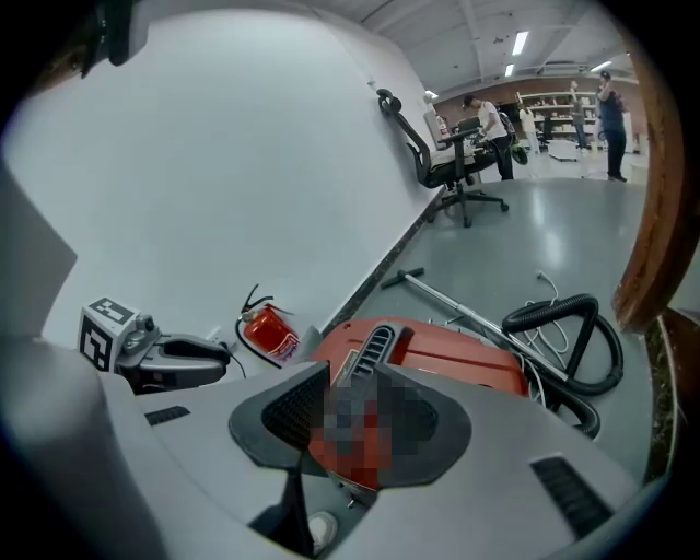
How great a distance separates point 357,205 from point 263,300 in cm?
68.5

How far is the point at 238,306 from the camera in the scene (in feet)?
1.739

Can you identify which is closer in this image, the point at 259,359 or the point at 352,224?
the point at 259,359

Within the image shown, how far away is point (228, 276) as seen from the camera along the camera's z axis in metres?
0.497

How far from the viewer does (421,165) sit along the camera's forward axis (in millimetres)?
1070

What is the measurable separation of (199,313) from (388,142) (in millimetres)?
1510

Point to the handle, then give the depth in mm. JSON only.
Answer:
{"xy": [372, 348], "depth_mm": 157}

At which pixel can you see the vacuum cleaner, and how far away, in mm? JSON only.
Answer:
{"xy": [461, 356], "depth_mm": 144}

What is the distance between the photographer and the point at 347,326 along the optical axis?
0.248 meters

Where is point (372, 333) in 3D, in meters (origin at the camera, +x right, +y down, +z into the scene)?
(0.021, 0.055, 0.170)

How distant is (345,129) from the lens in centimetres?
75.0

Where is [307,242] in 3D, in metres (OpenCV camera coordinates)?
(-0.196, -0.170, 0.699)

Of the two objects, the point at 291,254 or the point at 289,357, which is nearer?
the point at 289,357

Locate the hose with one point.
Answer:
(562,307)

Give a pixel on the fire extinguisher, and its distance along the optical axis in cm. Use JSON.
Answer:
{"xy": [269, 333], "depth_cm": 49.4}

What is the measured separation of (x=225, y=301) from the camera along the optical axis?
1.629ft

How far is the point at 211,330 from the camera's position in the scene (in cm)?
46.3

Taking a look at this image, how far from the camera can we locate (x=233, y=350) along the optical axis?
0.513 m

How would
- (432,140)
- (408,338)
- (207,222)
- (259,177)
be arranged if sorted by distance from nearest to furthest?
(408,338) < (207,222) < (259,177) < (432,140)

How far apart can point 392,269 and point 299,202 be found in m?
0.700

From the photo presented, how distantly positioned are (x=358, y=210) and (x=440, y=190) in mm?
1506

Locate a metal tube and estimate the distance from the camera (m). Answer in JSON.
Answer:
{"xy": [461, 306], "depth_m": 0.556}
